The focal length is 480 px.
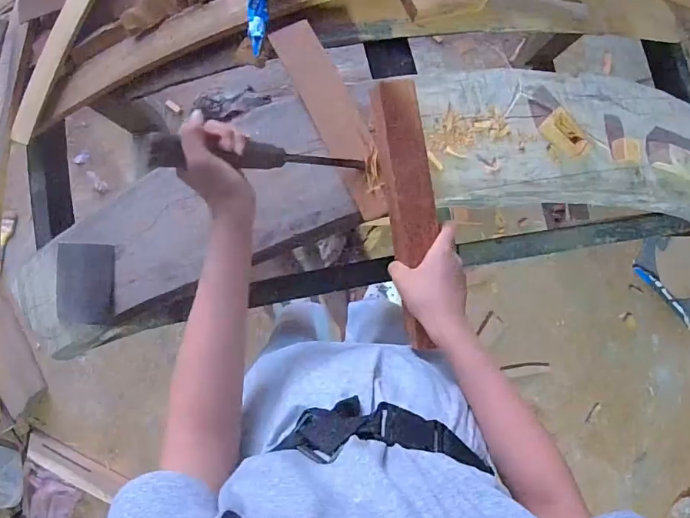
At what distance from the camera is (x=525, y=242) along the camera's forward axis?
62.3cm

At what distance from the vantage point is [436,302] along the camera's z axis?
1.476ft

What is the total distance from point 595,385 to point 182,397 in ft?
4.272

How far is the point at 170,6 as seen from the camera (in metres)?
0.542

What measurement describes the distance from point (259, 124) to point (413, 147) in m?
0.177

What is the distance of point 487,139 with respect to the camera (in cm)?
54.0

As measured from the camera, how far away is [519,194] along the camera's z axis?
0.549m

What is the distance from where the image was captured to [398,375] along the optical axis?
1.383ft

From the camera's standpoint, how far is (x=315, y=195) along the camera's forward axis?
524 mm

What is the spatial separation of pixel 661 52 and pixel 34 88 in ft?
3.397

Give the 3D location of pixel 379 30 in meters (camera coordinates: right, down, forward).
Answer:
(0.049, -0.321, 0.607)

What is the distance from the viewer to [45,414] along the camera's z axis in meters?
1.202

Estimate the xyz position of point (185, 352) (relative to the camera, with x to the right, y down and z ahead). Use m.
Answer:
(-0.132, 0.075, 0.369)

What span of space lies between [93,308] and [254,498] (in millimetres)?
368

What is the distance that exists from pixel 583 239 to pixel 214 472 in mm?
558

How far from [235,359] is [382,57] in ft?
1.566

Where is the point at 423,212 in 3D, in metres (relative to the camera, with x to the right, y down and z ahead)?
(0.082, -0.049, 0.491)

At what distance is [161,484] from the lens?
27.3 cm
